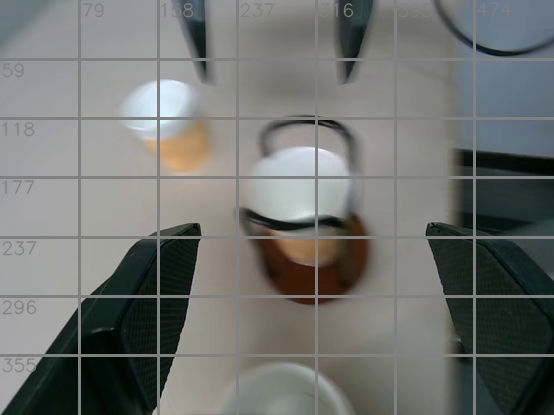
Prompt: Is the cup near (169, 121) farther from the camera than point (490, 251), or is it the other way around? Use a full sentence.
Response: Comparing the cup near (169, 121) with point (490, 251), the object at greater depth is the cup near (169, 121).

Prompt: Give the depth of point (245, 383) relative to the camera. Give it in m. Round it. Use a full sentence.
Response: The scene depth at point (245, 383) is 0.19 m.

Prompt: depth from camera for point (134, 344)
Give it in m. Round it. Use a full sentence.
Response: In camera coordinates, point (134, 344) has a depth of 0.06 m.

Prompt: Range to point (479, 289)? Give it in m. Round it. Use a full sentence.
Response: Looking through the camera, point (479, 289) is about 0.08 m away.

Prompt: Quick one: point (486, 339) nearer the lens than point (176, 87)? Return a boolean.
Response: true

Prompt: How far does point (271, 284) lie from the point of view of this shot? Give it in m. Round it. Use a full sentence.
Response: Point (271, 284) sits 0.30 m from the camera.

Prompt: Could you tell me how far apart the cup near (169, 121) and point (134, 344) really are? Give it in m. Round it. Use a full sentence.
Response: The cup near (169, 121) and point (134, 344) sit about 0.30 m from each other.

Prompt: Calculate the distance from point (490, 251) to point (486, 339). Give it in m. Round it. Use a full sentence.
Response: Taking depth into account, point (490, 251) and point (486, 339) are 0.02 m apart.

